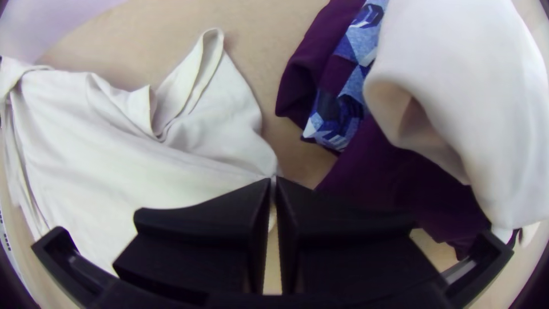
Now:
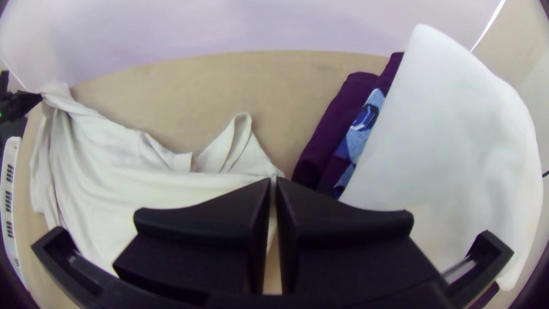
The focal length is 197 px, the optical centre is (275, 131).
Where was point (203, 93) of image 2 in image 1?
[167, 19]
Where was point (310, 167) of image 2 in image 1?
[302, 74]
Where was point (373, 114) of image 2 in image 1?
[376, 13]
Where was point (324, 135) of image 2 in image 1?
[317, 36]
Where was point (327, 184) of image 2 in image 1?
[328, 93]
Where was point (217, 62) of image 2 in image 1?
out of view
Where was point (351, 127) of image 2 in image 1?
[351, 26]
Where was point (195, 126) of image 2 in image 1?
[156, 54]
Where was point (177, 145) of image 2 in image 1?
[136, 79]
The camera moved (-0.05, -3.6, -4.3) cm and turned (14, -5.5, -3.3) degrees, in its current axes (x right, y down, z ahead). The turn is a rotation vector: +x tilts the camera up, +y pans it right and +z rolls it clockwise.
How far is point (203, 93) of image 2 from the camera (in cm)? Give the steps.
Match in image 1: (167, 19)
Lens distortion: too large to triangulate
Depth ≈ 25.3 cm
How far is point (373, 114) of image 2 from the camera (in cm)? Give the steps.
Match in image 1: (376, 13)
Lens distortion: too large to triangulate
Depth ≈ 15.6 cm
